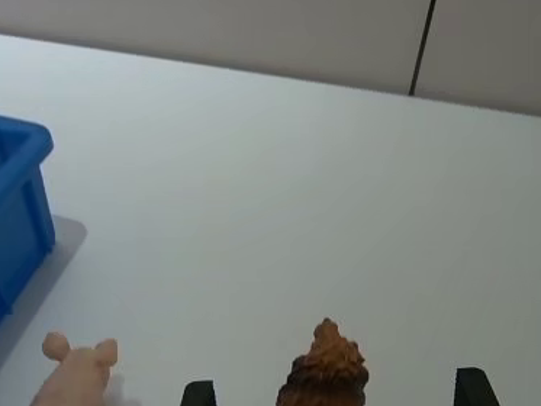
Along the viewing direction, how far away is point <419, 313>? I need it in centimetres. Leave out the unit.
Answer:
32.2
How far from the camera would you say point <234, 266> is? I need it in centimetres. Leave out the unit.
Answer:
34.3
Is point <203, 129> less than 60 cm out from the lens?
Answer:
Yes.
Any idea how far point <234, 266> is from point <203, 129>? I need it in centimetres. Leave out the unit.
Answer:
14.4
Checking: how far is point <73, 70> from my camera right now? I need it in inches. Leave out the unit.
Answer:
19.8
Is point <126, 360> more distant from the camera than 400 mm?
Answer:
No.
